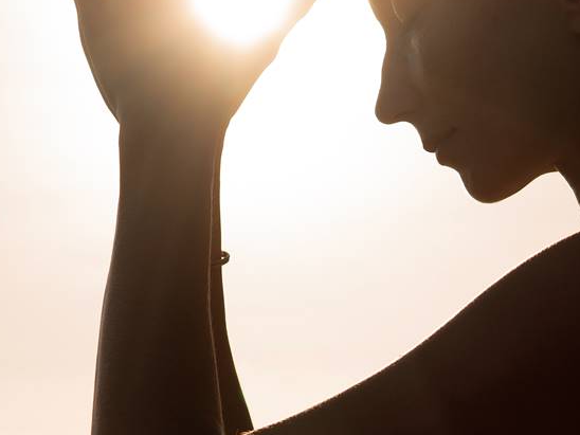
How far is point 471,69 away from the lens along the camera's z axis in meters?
1.77

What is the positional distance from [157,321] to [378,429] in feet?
0.93

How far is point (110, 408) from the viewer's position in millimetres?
1507

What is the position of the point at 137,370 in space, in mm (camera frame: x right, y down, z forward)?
(-161, 162, 1513)

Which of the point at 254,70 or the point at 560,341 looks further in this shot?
the point at 254,70

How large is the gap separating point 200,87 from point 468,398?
0.51m

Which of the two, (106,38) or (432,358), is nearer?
(432,358)

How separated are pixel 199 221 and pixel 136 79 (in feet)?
0.68

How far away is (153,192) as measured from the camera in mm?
1607

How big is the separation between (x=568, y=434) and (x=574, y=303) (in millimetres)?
131

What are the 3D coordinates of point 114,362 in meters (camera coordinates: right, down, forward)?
(-0.19, 0.15, 1.52)

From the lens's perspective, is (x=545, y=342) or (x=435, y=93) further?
(x=435, y=93)

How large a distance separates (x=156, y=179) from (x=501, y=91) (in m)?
0.47

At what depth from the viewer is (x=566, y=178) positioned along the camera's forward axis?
6.22ft

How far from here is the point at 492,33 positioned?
5.73 feet

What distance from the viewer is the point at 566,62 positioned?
1.76m

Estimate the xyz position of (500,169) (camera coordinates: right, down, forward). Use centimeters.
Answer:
(28, -6, 185)

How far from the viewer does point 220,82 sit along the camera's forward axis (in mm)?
1668

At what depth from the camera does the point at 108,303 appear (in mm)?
1559

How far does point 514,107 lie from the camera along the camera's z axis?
1789mm

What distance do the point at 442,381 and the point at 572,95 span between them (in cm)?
54
